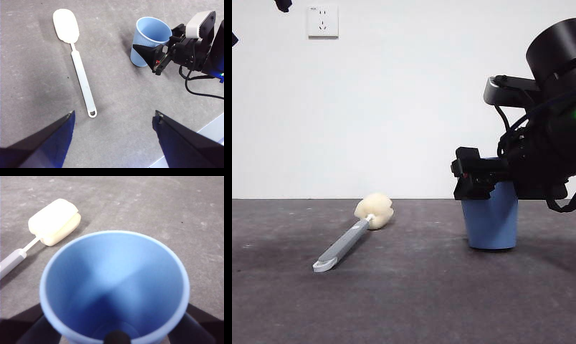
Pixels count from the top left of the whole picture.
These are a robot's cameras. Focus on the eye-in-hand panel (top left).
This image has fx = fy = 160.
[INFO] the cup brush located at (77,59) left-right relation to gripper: left
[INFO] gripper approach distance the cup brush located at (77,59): 27.0 cm
